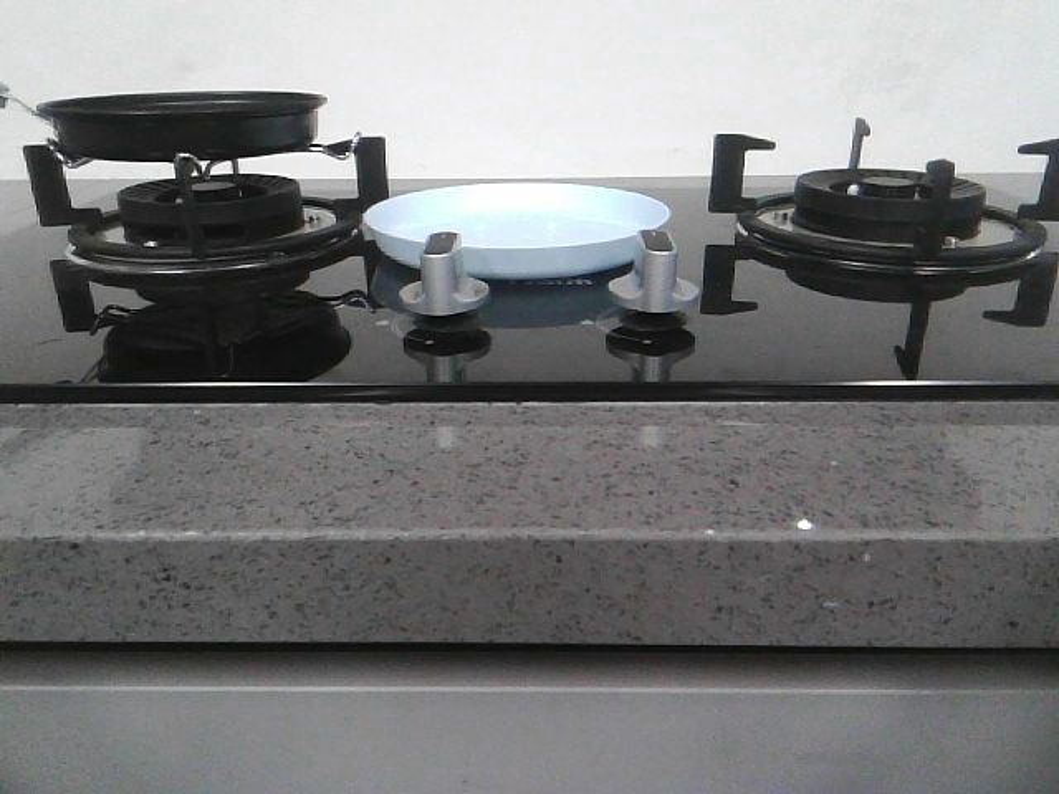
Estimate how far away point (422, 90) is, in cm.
76.1
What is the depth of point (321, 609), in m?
0.24
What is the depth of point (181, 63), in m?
0.76
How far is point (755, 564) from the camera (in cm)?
23.6
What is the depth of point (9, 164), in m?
0.80
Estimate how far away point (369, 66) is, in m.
0.76
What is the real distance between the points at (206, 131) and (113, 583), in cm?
29.1
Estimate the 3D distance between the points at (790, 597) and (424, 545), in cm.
10.8
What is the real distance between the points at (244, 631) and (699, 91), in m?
0.67
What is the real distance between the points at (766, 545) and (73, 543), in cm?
20.1
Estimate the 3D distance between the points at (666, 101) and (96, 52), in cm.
53.2
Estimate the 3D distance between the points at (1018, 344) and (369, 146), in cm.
69.2
